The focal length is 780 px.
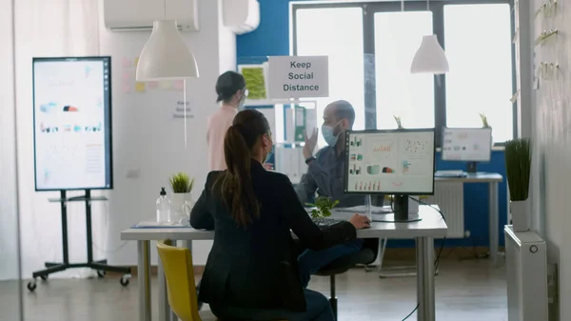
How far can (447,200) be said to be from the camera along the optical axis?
7.09m

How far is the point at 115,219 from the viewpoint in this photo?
6551 millimetres

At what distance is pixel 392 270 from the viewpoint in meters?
6.57

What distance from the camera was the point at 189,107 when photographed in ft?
21.2

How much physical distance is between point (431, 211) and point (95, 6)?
12.3ft

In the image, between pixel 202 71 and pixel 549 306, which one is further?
pixel 202 71

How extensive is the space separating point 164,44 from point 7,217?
123cm

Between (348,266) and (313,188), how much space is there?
23.4 inches

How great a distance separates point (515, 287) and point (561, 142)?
0.79 metres

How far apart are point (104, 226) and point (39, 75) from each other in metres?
1.33

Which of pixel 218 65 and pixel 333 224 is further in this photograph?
pixel 218 65

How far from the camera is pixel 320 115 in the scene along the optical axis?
701 centimetres

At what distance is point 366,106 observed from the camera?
697 centimetres

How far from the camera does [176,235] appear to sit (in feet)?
11.1

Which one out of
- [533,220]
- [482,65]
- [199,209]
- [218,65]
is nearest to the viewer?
[199,209]

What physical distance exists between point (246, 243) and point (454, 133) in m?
4.53

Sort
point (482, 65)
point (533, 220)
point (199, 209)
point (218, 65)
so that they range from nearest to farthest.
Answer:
point (199, 209) → point (533, 220) → point (218, 65) → point (482, 65)

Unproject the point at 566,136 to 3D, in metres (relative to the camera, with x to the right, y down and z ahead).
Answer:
(1.13, -0.10, 3.16)

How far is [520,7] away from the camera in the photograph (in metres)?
3.97

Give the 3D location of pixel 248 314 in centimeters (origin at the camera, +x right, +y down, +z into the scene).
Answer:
(-14, 57, 292)

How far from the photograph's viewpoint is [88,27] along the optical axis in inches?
251

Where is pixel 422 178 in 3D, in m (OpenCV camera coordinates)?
(0.61, 0.08, 3.50)

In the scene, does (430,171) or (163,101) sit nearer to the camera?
(430,171)
